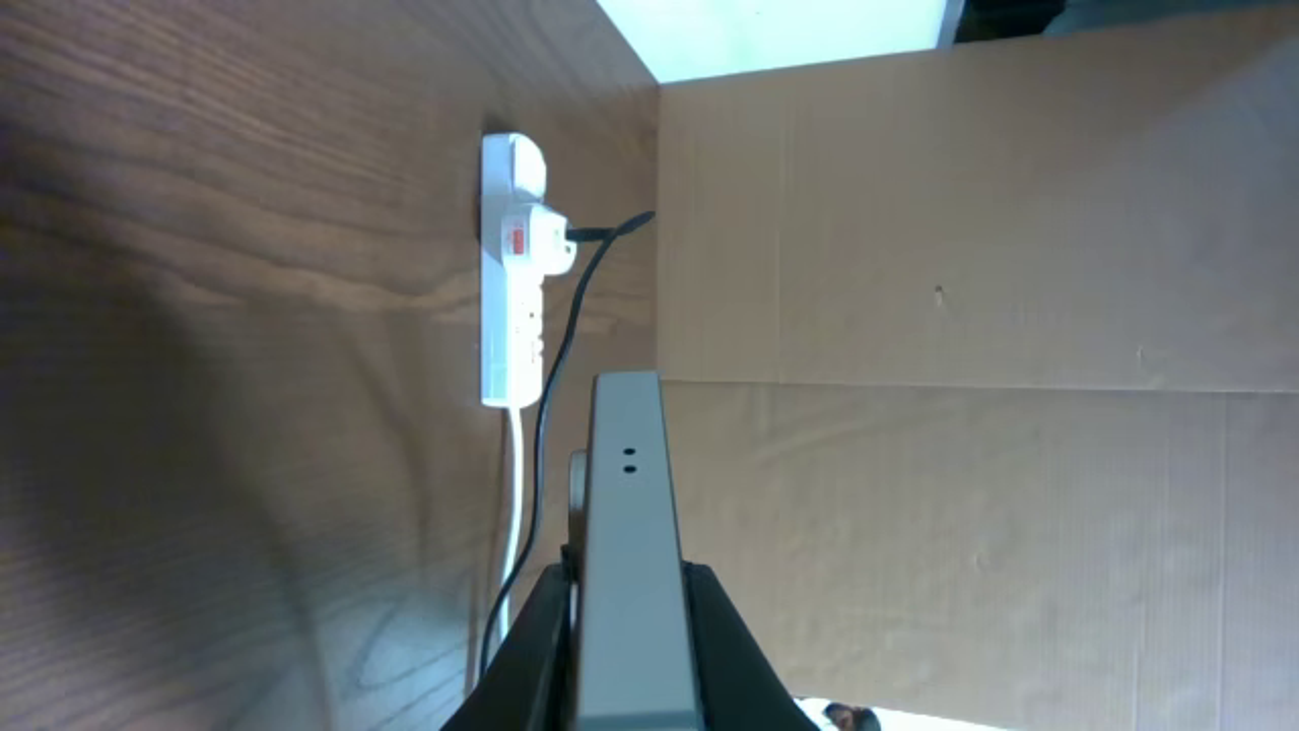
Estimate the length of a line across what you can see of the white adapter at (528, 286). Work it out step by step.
Real size ≈ 20.7 cm
Endpoints: (528, 139), (528, 405)
Apparent size = 405 − 139 = 266 px
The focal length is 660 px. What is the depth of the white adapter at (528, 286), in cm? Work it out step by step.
Depth = focal length × real size / apparent size = 660 × 20.7 / 266 = 51.4 cm
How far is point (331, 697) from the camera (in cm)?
36.2
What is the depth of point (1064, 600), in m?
0.731
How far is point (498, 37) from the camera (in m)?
0.518
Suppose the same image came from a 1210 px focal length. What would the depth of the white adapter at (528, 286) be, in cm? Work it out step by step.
Depth = focal length × real size / apparent size = 1210 × 20.7 / 266 = 94.2 cm
